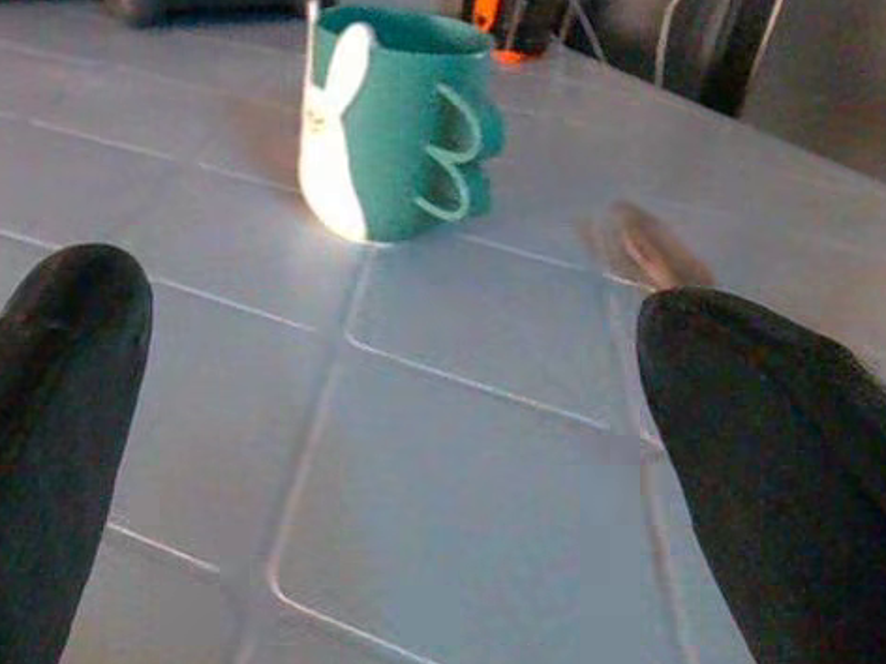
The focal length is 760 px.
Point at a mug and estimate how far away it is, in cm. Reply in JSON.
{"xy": [400, 115], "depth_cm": 30.4}
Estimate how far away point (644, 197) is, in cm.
43.7
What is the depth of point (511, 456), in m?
0.241
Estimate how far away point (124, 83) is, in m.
0.500
